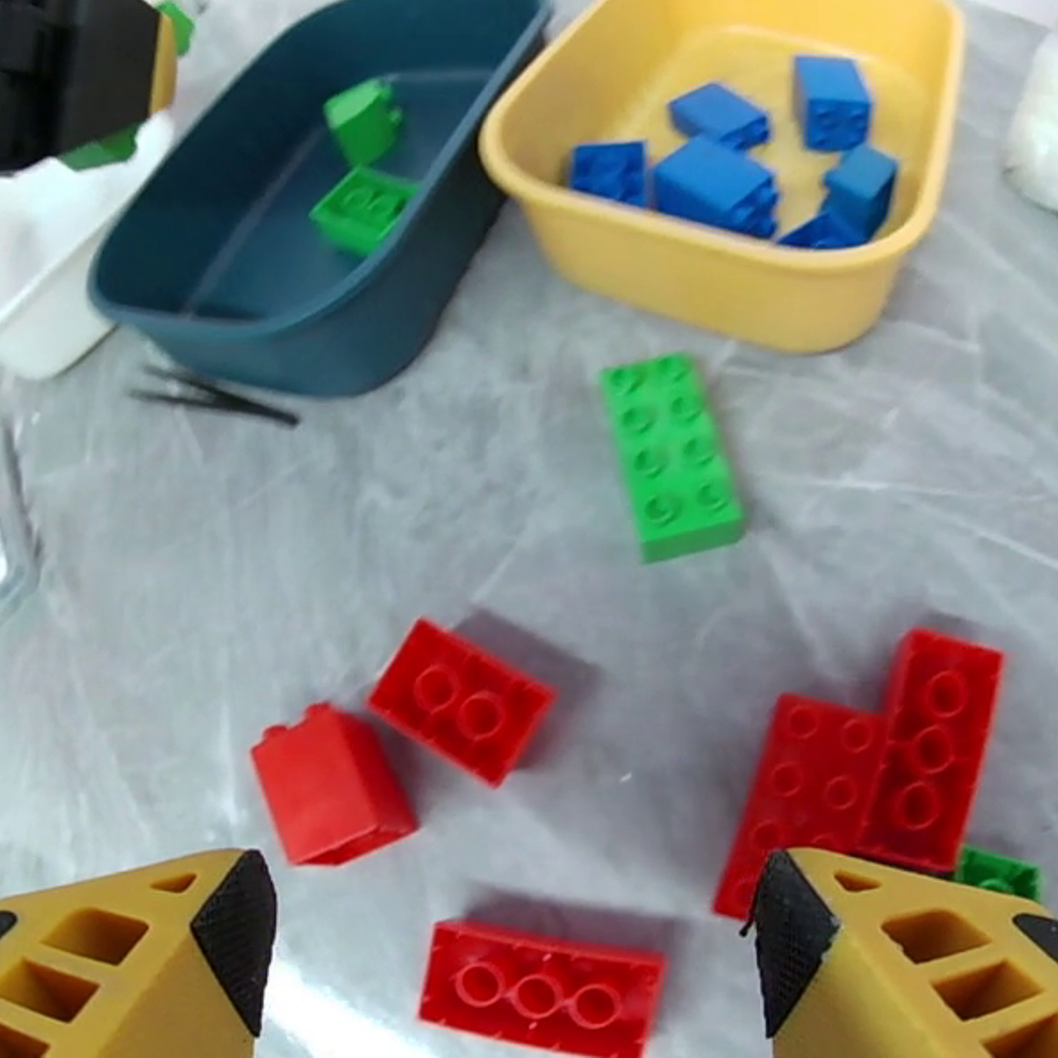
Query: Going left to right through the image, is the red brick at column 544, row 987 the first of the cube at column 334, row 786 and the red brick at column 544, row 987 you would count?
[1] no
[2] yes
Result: [1]
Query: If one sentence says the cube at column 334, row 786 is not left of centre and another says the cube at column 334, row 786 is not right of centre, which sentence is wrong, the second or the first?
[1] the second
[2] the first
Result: [2]
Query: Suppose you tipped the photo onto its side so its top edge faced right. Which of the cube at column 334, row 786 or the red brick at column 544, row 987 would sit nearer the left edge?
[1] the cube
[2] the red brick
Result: [2]
